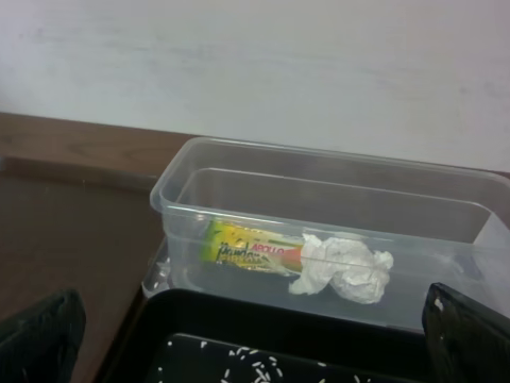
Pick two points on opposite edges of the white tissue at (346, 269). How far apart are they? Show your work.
Physical size ≈ 6.5 cm
Edge pixels: (302, 264), (388, 275)
Size in the image = sqrt((388 - 302)^2 + (275 - 264)^2) = 87 px
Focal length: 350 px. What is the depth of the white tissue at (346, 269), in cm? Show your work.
Distance from the camera = focal length * physical size / size in the image = 350 * 6.5 / 87 = 26.1 cm
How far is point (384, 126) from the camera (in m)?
0.582
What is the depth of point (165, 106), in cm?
60.7
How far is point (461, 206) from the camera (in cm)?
35.0
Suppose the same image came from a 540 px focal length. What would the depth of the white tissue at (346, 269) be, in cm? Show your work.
Distance from the camera = focal length * physical size / size in the image = 540 * 6.5 / 87 = 40.3 cm
